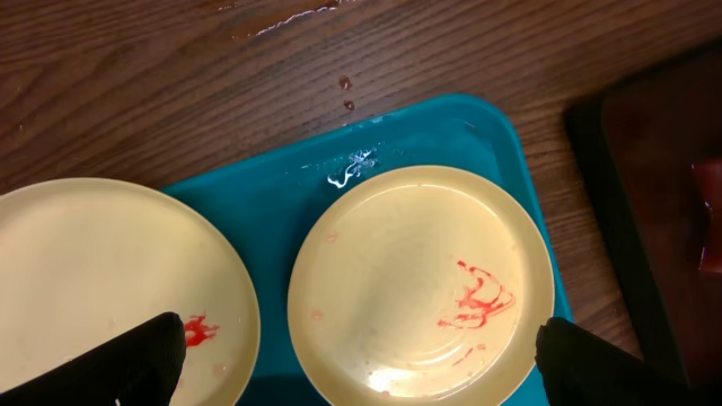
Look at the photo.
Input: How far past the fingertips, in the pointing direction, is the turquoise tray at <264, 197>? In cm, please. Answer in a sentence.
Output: The forward offset of the turquoise tray at <264, 197> from the gripper's fingertips along the tool axis is 15.8 centimetres.
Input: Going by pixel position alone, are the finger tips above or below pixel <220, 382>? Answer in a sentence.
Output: The finger tips appear above pixel <220, 382> in the 2D image.
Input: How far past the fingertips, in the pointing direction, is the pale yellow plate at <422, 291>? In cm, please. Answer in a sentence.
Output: The forward offset of the pale yellow plate at <422, 291> from the gripper's fingertips along the tool axis is 14.1 centimetres.
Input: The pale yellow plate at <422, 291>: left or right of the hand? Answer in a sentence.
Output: Relative to my fingers, the pale yellow plate at <422, 291> is on my right.
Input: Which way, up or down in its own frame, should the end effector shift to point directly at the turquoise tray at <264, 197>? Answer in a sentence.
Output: To aim directly at the turquoise tray at <264, 197>, the end effector must shift, in its own frame, down.
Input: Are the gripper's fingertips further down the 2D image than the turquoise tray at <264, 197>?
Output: Yes.
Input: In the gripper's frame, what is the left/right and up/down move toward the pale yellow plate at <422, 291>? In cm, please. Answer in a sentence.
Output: To center the pale yellow plate at <422, 291> on the tool axis, the gripper moves 4.4 centimetres to the right and 10.3 centimetres down.
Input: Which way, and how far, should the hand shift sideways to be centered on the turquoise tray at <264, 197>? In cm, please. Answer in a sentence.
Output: The horizontal offset in the image from the tool tip to the turquoise tray at <264, 197> is 6.7 centimetres to the left.
